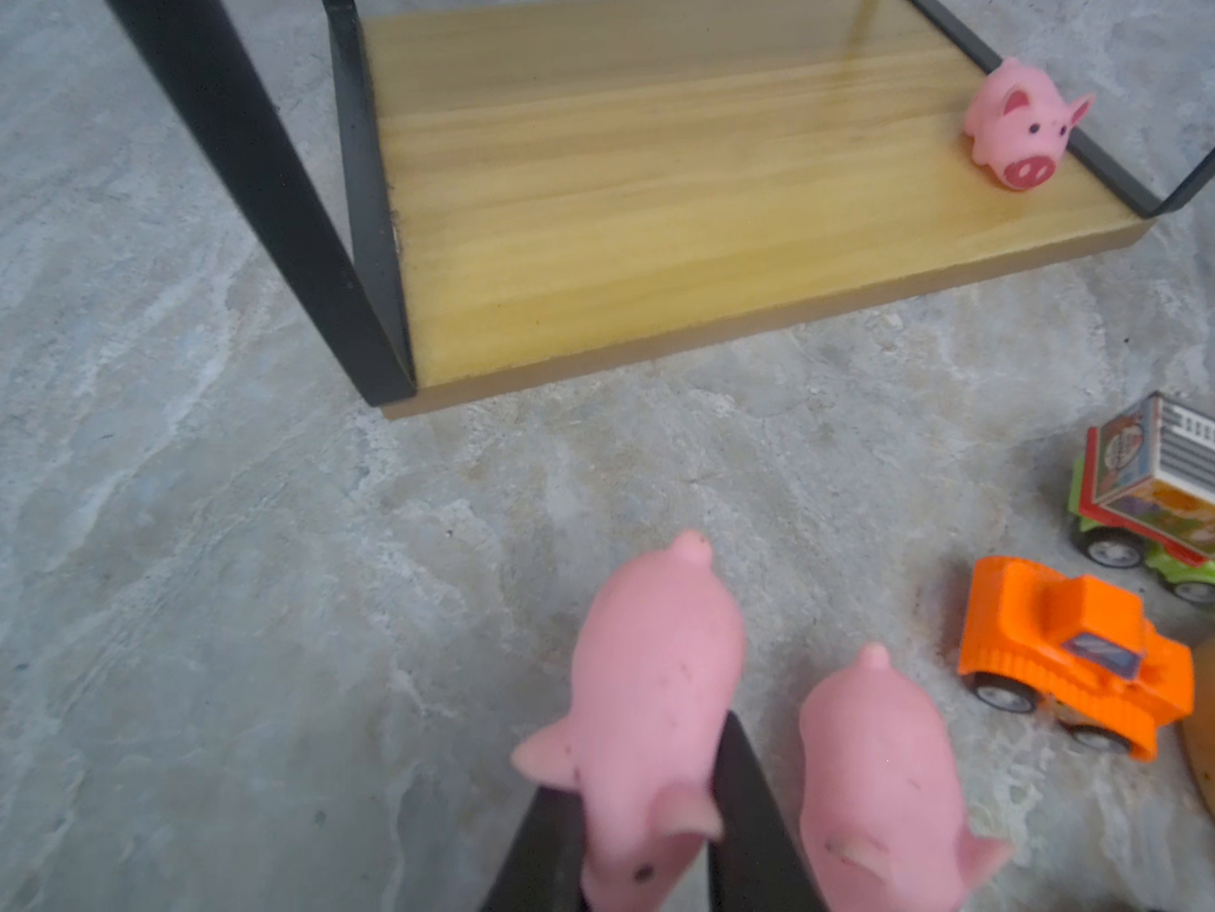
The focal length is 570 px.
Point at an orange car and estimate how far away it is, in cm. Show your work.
Position in the image: (1060, 641)
Opposite edges: (1054, 709), (1106, 582)
Apparent size = √((1106 − 1054)² + (709 − 582)²) = 137 px
True size ≈ 2.9 cm
Depth = focal length × true size ÷ apparent size = 570 × 2.9 ÷ 137 = 12.1 cm
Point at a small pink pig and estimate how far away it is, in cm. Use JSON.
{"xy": [892, 851], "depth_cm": 10.1}
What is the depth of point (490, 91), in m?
0.231
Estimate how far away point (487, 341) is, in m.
0.169
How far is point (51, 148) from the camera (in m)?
0.215
